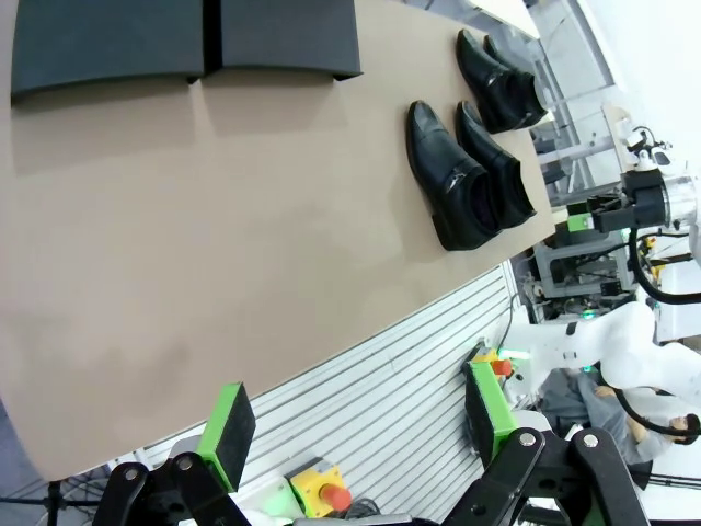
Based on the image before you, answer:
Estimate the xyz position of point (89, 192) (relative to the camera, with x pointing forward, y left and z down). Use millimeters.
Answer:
(347, 273, -80)

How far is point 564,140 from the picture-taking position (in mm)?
3301

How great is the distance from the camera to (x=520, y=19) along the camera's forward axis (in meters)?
1.170

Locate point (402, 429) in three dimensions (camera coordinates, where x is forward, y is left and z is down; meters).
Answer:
(0.757, -0.103, 0.322)

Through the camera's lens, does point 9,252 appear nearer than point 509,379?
Yes

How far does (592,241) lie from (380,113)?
7.042ft

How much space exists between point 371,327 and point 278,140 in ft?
0.935

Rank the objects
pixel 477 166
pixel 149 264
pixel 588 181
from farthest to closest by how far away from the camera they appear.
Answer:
pixel 588 181
pixel 477 166
pixel 149 264

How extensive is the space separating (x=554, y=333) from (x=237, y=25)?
90.9cm

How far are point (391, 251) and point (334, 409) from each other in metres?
0.293

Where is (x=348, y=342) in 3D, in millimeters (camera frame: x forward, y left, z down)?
(531, 4, 99)

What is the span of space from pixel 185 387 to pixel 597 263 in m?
2.646

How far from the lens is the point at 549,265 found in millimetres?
2475

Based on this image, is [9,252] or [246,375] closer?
[9,252]

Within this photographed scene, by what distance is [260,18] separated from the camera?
0.407m

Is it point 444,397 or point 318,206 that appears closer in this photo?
point 318,206

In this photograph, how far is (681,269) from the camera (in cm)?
201.3

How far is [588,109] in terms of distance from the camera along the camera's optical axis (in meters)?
3.045

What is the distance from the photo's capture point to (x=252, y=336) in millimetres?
446

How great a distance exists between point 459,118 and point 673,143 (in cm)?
353.6

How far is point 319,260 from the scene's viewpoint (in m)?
0.517

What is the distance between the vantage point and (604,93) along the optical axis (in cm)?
298.7

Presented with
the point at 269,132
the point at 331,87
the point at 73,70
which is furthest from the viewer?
the point at 331,87
